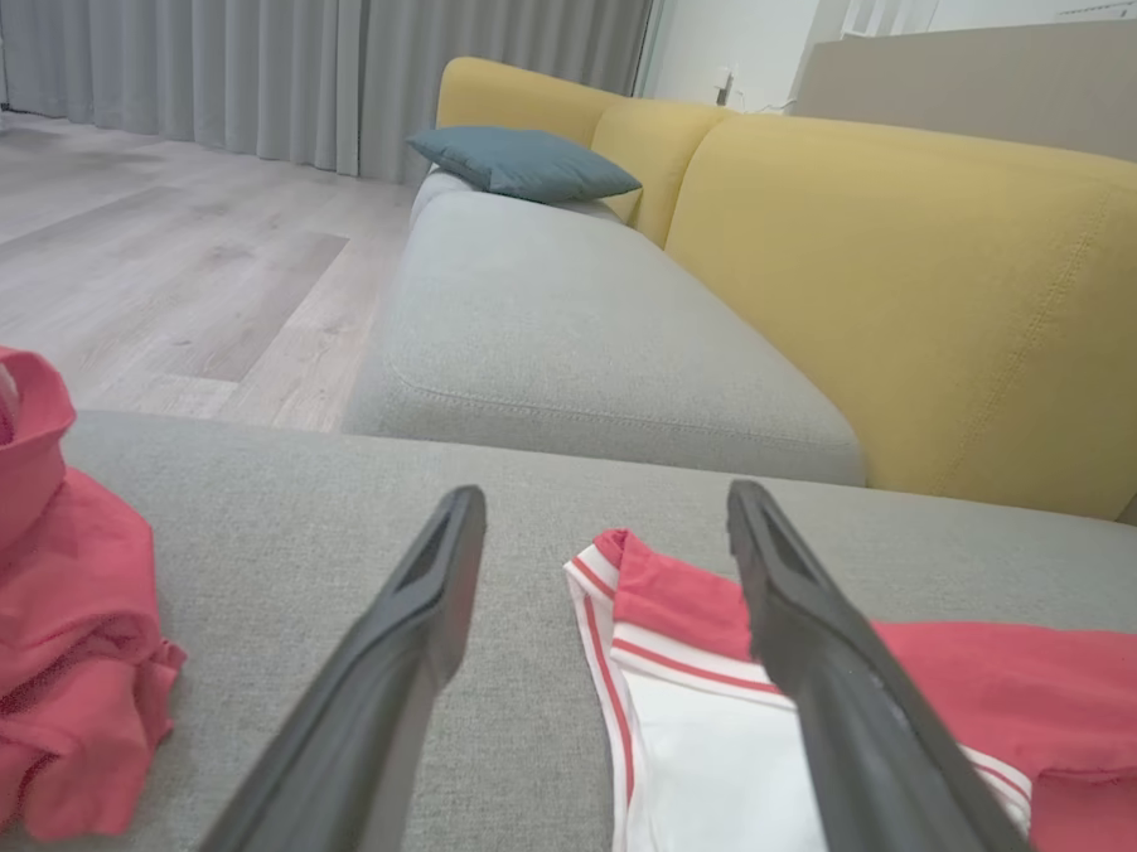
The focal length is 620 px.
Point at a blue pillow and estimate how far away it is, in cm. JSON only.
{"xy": [521, 160], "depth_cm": 153.8}
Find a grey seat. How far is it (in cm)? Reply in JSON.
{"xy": [565, 333], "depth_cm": 67.4}
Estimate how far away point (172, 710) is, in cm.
20.1
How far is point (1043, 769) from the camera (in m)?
0.224
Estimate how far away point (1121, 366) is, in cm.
60.3
